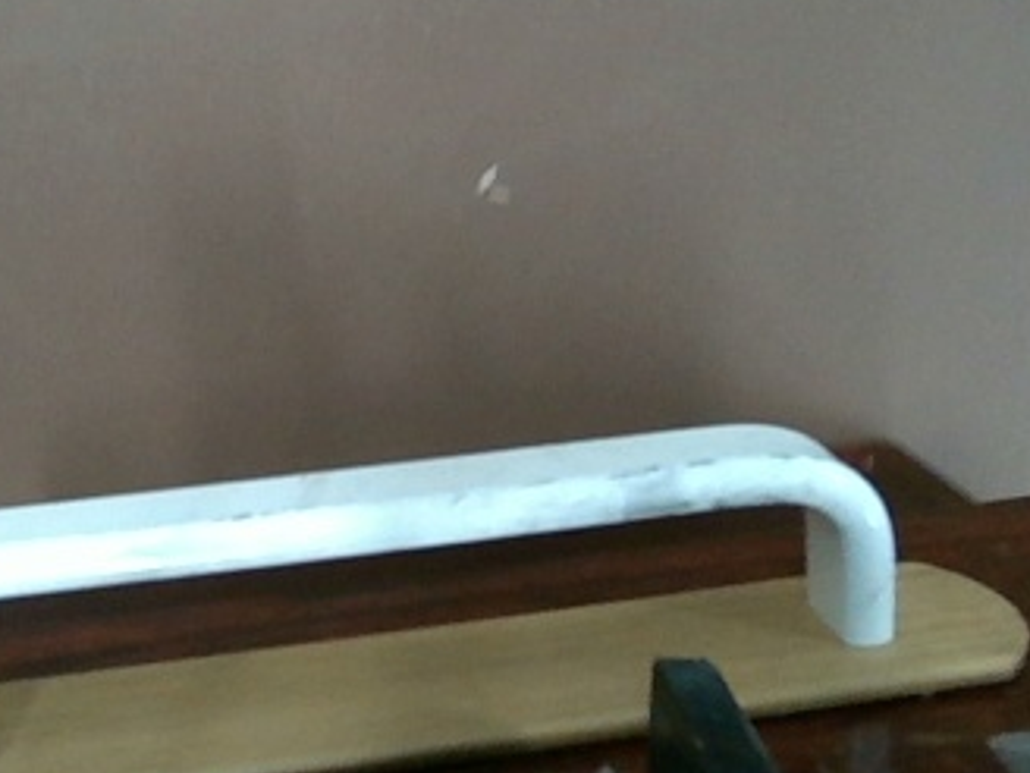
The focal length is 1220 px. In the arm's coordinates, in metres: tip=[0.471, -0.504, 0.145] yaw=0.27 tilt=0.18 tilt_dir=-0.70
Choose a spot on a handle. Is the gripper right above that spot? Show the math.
Handle: pixel (265, 523)
Going straight down, the gripper lands at: (290, 719)
Error right in the image ~ -0.002 m
Error up in the image ~ 0.029 m
Image right, in the arm's axes = (cos(yaw), sin(yaw)) = (cos(0.27), sin(0.27)) = (0.964, 0.267)
Image up, in the arm's axes = (-sin(yaw), cos(yaw)) = (-0.267, 0.964)
Move = error right * image right + error up * image up = -0.002 * (0.964, 0.267) + 0.029 * (-0.267, 0.964) = (-0.010, 0.027) m
Target = tip + move = (0.471, -0.504) + (-0.010, 0.027) = (0.461, -0.477) m
Length of the move = sqrt((-0.010)**2 + 0.027**2) = 0.029 m
Lined up (within 0.02 m)? 0.029 >= 0.02, so no
